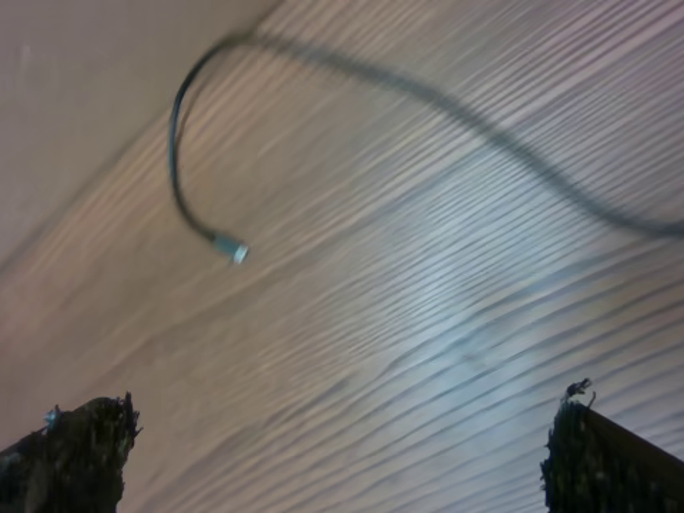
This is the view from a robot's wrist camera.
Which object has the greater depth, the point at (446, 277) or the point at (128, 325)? the point at (128, 325)
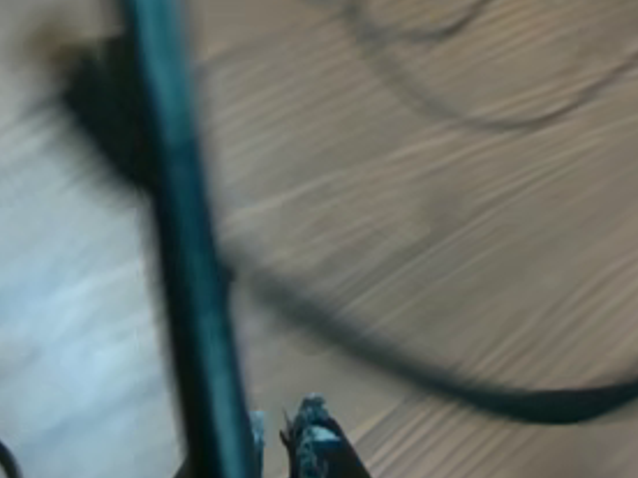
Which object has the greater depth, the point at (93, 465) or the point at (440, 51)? the point at (440, 51)
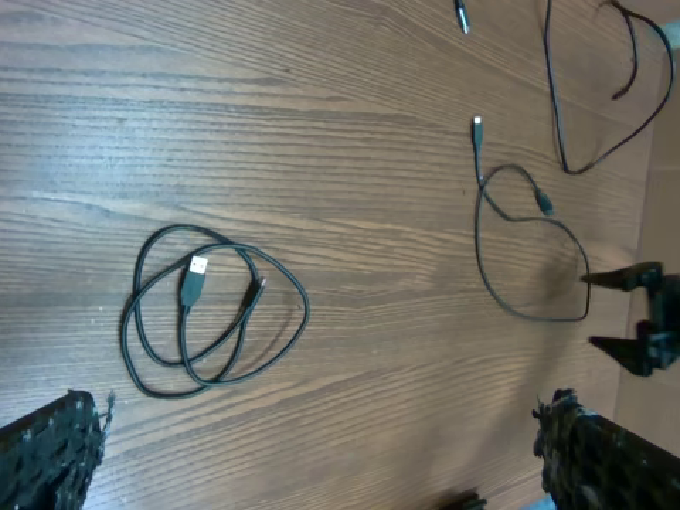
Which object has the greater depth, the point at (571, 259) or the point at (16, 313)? the point at (571, 259)
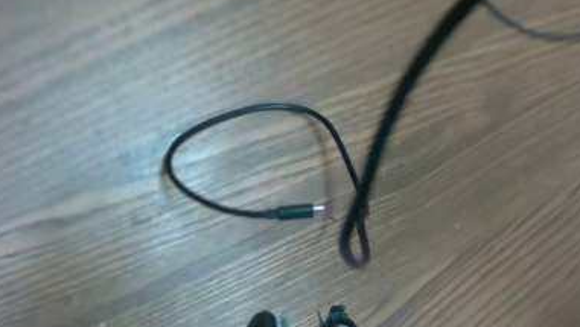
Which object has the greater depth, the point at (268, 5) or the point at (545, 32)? the point at (545, 32)
